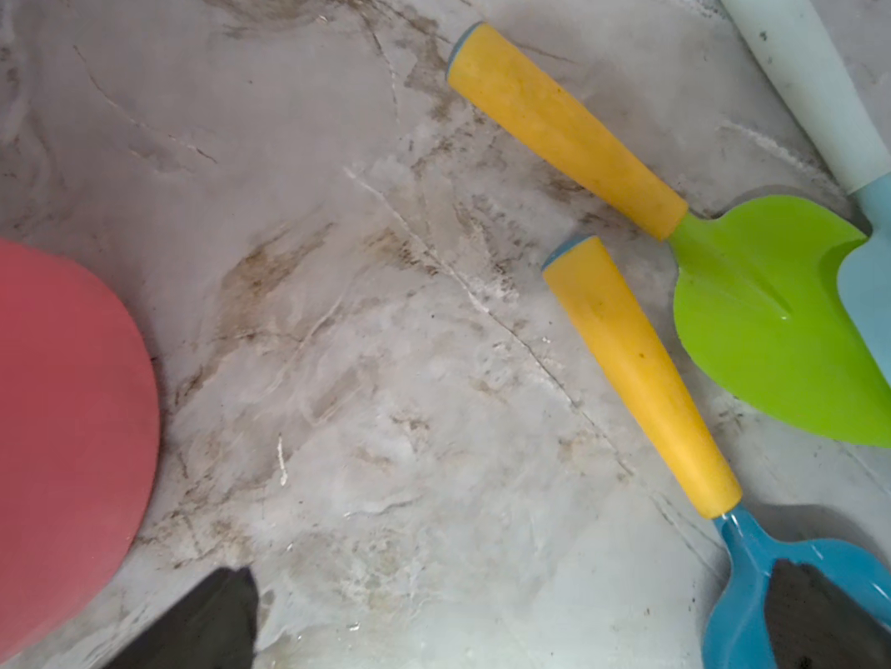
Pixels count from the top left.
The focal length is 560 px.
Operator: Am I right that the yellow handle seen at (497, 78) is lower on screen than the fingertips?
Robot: No.
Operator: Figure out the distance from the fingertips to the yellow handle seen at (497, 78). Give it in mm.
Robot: Roughly 156 millimetres.
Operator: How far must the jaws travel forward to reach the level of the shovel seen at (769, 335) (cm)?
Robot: Roughly 11.2 centimetres.
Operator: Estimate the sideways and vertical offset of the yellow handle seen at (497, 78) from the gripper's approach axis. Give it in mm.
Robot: 8 millimetres to the left, 57 millimetres up.
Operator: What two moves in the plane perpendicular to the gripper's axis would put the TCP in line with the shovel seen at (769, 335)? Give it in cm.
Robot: 9.1 centimetres to the right, 2.2 centimetres down.
